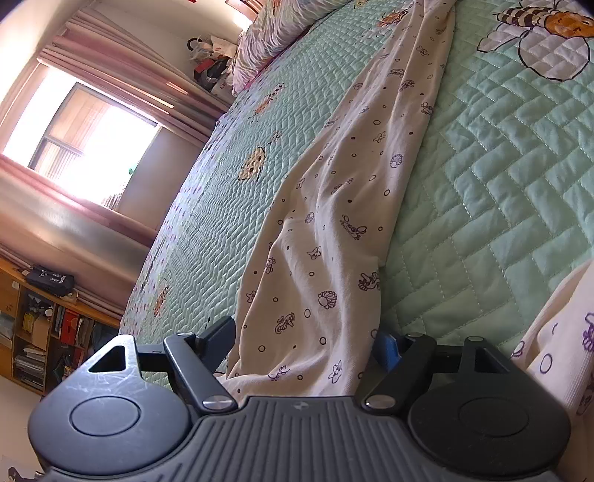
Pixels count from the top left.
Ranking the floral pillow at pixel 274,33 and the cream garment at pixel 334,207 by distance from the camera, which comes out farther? The floral pillow
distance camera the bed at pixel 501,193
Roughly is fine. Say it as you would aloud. One hundred ten millimetres
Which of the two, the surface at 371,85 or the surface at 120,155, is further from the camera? The surface at 120,155
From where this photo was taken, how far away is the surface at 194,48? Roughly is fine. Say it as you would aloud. One thousand eight hundred sixty-two millimetres
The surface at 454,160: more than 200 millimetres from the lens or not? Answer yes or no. No
